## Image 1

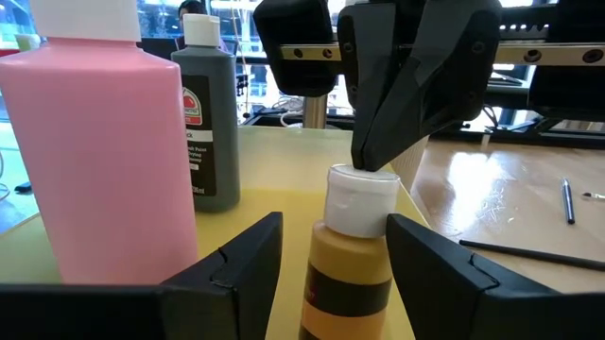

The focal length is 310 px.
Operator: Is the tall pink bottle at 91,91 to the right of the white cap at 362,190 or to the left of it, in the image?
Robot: left
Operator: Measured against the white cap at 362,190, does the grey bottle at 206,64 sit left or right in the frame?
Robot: left
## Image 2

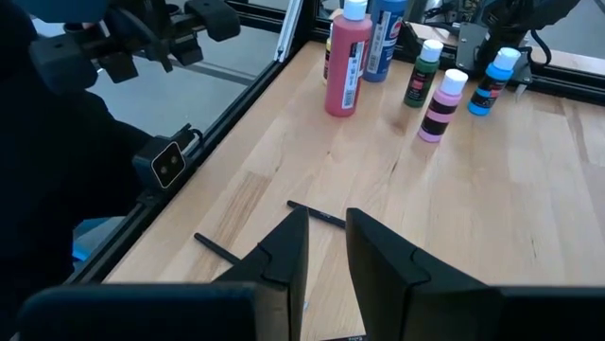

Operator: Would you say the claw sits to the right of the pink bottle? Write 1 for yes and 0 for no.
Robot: 0
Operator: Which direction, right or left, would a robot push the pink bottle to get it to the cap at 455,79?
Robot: right
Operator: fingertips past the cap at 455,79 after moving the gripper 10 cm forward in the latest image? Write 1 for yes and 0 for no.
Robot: 0
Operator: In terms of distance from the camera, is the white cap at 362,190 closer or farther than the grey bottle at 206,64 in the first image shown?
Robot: closer
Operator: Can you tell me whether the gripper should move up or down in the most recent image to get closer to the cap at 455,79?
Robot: up
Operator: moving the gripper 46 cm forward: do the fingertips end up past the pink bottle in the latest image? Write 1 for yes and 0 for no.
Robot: 1
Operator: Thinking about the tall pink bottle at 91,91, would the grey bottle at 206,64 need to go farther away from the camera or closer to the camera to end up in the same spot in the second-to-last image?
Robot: closer
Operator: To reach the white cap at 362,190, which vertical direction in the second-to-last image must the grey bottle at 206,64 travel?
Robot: down
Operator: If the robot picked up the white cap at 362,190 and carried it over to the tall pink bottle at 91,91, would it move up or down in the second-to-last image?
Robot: up
